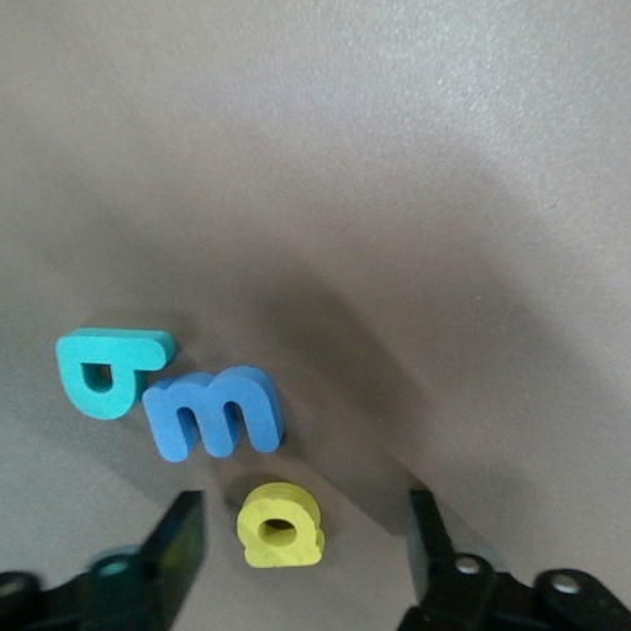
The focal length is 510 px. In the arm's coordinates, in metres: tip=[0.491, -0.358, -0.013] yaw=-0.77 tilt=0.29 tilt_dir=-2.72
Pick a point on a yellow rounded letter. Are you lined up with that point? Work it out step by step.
Yellow rounded letter: at (281, 526)
Spot straight below the gripper: (304, 513)
Offset right in the image ≈ -0.006 m
Offset up in the image ≈ -0.002 m
Image right, in the arm's axes = (cos(yaw), sin(yaw)) = (cos(-0.77), sin(-0.77)) = (0.718, -0.696)
Image up, in the arm's axes = (-sin(yaw), cos(yaw)) = (0.696, 0.718)
Move = offset right · image right + offset up · image up = -0.006 · (0.718, -0.696) + (-0.002) · (0.696, 0.718) = (-0.006, 0.003) m
Target = tip + move = (0.491, -0.358) + (-0.006, 0.003) = (0.485, -0.355) m
Distance to move = √((-0.006)² + 0.003²) = 0.007 m
Lined up (within 0.02 m)? 0.007 < 0.02, so yes
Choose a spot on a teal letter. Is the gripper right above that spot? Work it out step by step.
Teal letter: at (108, 372)
Spot straight below the gripper: (304, 513)
Offset right in the image ≈ -0.054 m
Offset up in the image ≈ 0.052 m
Image right, in the arm's axes = (cos(yaw), sin(yaw)) = (cos(-0.77), sin(-0.77)) = (0.718, -0.696)
Image up, in the arm's axes = (-sin(yaw), cos(yaw)) = (0.696, 0.718)
Move = offset right · image right + offset up · image up = -0.054 · (0.718, -0.696) + 0.052 · (0.696, 0.718) = (-0.003, 0.075) m
Target = tip + move = (0.491, -0.358) + (-0.003, 0.075) = (0.488, -0.283) m
Distance to move = √((-0.003)² + 0.075²) = 0.075 m
Lined up (within 0.02 m)? 0.075 ≥ 0.02, so no
